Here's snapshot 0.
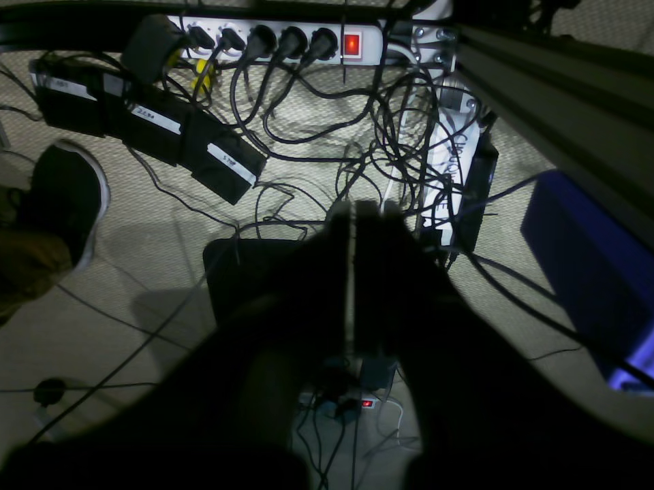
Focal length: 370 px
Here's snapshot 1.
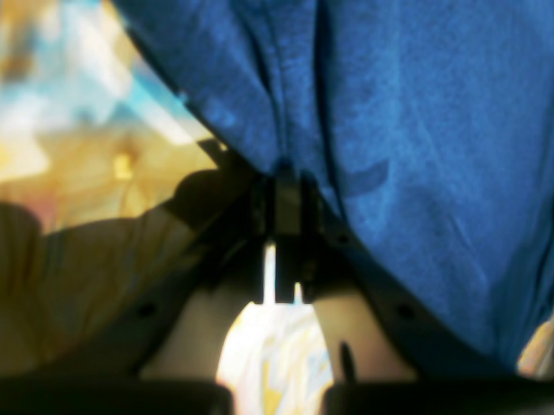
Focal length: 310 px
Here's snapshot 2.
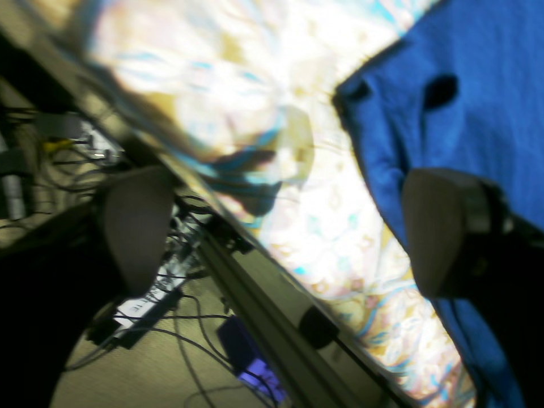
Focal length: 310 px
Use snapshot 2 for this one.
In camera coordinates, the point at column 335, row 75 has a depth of 17.3 cm.
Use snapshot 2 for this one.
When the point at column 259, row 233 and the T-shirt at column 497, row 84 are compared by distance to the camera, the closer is the point at column 259, row 233.
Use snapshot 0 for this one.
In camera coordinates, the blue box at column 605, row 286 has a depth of 14.7 cm.
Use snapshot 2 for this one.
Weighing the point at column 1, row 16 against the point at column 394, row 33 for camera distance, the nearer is the point at column 394, row 33.
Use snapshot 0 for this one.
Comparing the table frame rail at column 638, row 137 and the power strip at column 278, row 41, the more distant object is the power strip.
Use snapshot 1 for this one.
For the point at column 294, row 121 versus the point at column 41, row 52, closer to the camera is the point at column 41, row 52.
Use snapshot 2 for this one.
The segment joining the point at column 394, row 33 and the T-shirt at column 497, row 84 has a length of 12.5 cm.
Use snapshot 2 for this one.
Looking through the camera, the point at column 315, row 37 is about 16.3 cm away.
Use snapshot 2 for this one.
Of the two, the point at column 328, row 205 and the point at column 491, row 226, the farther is the point at column 328, row 205.
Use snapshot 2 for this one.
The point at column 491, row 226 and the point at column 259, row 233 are 12.7 cm apart.
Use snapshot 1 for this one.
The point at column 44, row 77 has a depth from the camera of 7.8 cm.
